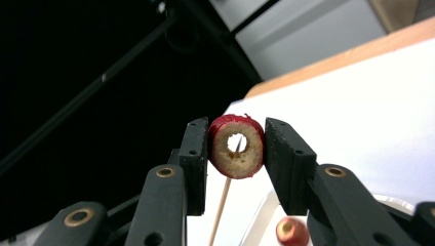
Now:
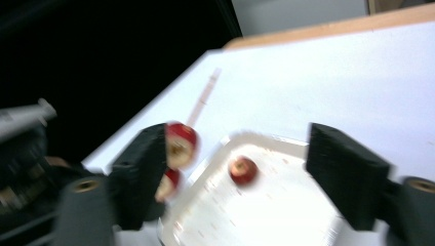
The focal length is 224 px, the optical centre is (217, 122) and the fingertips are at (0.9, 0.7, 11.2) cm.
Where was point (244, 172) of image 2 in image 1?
[294, 238]
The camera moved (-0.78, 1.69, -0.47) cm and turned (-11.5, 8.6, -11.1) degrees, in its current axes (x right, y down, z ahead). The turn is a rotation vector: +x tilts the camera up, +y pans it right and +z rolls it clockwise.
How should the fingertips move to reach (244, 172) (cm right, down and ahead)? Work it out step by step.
Match in image 1: (294, 238)
Lens distortion: small, but there's too little parallax to triangulate reliably
Estimated depth ≈ 22.1 cm
Right of the camera = (x − centre x) × depth ÷ focal length = (244 − 217) × 22.1 ÷ 224 = 2.7 cm
Down from the camera = (y − centre y) × depth ÷ focal length = (172 − 122) × 22.1 ÷ 224 = 4.9 cm
From the fingertips = (right, down, depth) − fingertips = (2.7, 4.9, 22.1) − (0.9, 0.7, 11.2) = (1.8, 4.2, 10.9) cm
Would the fingertips close on that exact spot? no
